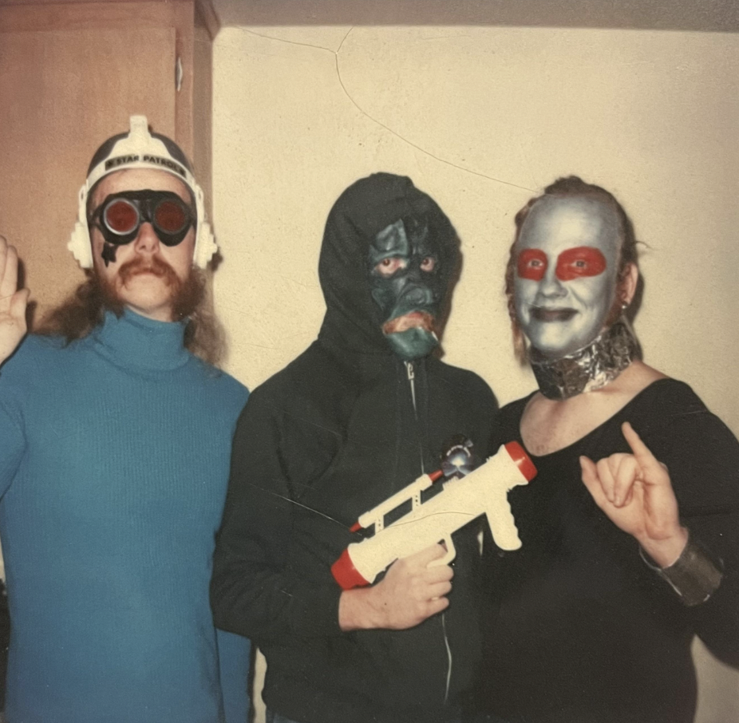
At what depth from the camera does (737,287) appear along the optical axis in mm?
1458

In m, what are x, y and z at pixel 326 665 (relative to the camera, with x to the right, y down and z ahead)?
(-0.07, 0.52, 1.30)

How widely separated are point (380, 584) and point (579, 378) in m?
0.48

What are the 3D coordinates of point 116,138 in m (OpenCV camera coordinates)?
(-0.45, -0.40, 1.34)

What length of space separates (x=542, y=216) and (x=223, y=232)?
588 millimetres

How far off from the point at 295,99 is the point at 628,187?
2.14 feet

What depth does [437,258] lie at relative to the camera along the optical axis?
4.40 feet

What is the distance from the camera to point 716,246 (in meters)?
1.45

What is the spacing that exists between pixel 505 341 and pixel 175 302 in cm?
61

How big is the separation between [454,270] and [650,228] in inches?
15.0

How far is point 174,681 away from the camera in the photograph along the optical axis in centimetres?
130

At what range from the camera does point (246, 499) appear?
1.30 meters

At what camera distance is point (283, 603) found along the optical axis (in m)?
1.26

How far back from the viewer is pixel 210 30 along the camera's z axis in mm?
1419

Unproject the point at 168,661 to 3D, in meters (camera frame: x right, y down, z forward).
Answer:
(-0.34, 0.51, 1.30)

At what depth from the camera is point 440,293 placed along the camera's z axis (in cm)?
135

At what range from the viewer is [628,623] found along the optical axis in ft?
4.10

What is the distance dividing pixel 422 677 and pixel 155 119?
109cm
